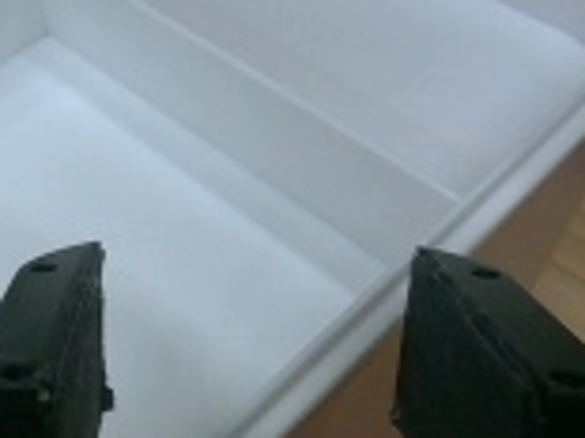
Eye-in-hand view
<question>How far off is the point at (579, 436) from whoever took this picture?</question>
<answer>Around 3 inches</answer>
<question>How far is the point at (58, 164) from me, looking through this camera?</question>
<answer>Around 7 inches</answer>
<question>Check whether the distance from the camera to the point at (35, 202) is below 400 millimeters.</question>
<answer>Yep</answer>
